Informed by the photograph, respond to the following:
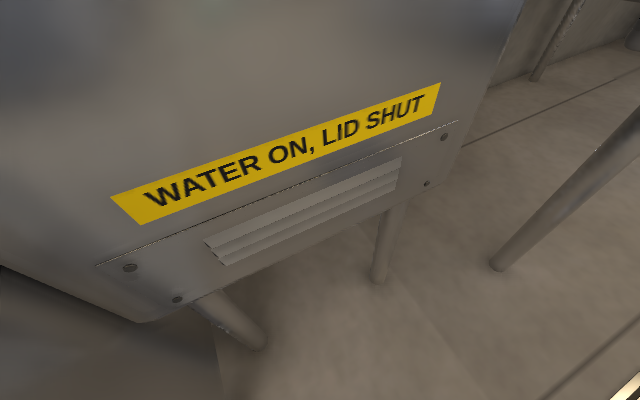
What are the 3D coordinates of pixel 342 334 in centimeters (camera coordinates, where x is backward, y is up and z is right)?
(-54.8, -29.5, 4.9)

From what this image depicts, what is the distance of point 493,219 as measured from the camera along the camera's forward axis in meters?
0.711

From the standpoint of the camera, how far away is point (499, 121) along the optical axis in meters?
1.004

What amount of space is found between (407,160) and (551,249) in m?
0.662

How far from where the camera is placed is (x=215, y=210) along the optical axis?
18.2 centimetres

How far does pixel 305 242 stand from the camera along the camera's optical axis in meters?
0.267

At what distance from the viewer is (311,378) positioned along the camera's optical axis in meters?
0.501

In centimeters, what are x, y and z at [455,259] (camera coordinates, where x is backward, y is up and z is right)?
(-64.1, -15.3, 34.8)

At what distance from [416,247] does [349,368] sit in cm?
33.6

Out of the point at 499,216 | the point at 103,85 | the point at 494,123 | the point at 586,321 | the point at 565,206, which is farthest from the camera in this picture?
the point at 494,123

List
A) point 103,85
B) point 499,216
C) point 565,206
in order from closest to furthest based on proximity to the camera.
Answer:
point 103,85
point 565,206
point 499,216

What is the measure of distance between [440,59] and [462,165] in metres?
0.786

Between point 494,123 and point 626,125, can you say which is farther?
point 494,123

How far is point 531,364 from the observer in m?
0.491

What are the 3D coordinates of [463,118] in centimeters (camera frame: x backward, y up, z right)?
(-24.7, 8.1, 14.2)

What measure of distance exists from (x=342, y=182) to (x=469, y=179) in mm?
754

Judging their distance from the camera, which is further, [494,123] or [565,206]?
[494,123]

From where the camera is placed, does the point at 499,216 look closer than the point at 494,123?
Yes

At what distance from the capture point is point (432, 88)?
0.651 ft

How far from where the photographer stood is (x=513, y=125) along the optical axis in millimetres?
981

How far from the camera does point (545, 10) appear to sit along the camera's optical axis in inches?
39.33

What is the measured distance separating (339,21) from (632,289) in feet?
2.869

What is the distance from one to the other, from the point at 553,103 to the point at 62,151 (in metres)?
1.506
